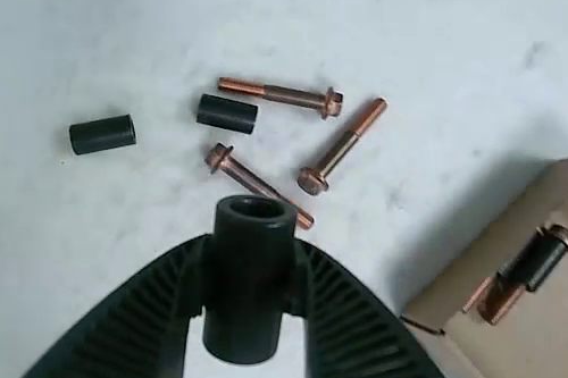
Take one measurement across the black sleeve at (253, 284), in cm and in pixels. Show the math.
Physical size ≈ 4.1 cm
Endpoints: (245, 365), (262, 196)
Size in pixels = sqrt((262 - 245)^2 + (365 - 196)^2) = 170 px
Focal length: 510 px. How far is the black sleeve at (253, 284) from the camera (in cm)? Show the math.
Depth = focal length * physical size / size in pixels = 510 * 4.1 / 170 = 12.3 cm
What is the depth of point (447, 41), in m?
0.315
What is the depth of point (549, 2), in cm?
32.6
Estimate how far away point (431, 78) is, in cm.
31.2
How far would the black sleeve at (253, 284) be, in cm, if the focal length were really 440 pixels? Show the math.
Depth = focal length * physical size / size in pixels = 440 * 4.1 / 170 = 10.6 cm
